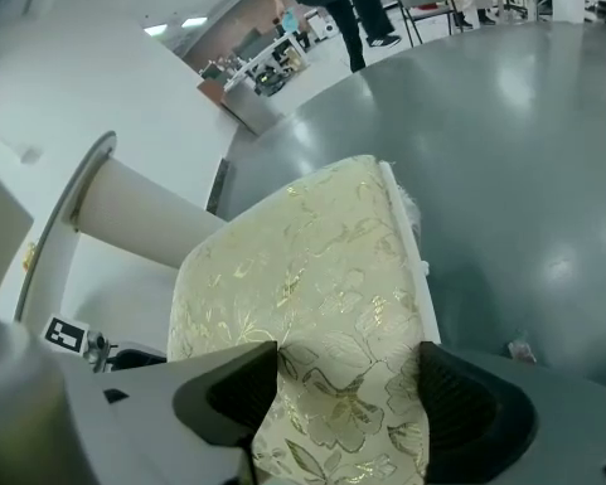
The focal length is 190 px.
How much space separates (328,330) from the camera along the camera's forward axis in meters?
0.095

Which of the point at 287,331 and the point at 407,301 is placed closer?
the point at 407,301

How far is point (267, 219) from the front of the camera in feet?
0.451

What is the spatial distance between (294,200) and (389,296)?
0.089 meters

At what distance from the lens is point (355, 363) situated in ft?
0.256

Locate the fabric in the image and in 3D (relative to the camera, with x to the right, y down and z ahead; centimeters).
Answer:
(306, 282), at (0.2, 2.4, 11.4)

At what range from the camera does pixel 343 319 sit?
0.090m

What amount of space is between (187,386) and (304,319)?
0.073 metres

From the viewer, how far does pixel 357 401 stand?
7.2 cm

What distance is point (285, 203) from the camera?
13.6cm

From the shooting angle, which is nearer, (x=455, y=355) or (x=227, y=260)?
(x=455, y=355)

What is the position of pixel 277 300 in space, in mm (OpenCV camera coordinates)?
(-18, 39, 127)

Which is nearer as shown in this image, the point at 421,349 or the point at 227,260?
the point at 421,349

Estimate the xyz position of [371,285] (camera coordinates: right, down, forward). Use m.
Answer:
(0.033, 0.021, 0.089)

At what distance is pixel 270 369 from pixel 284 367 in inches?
1.59

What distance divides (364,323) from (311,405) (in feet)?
0.179

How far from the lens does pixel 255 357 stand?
0.070 meters

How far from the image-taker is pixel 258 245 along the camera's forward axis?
0.448 ft
